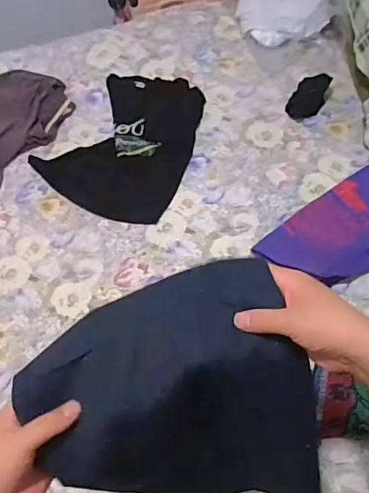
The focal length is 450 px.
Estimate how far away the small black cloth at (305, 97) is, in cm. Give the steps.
Edge pixels: (325, 73), (295, 120)
True span ≈ 15.3 cm
Span in the image = √((325 − 295)² + (120 − 73)²) = 56 px
Depth = focal length × true span / span in the image = 450 × 15.3 / 56 = 122.9 cm
